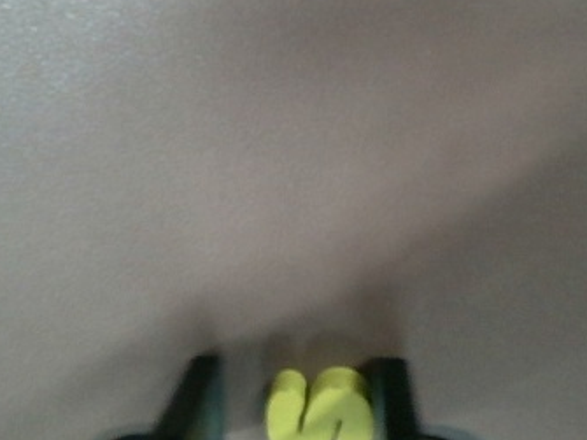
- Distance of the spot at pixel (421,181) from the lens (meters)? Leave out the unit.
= 0.144
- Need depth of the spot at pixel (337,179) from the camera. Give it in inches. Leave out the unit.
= 5.7
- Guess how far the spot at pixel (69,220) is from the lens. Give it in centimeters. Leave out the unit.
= 15.2
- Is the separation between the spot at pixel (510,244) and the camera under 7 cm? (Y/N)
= N.
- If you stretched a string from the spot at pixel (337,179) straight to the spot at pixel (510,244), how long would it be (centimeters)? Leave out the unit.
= 4.1
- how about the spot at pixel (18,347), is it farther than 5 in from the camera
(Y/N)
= Y.
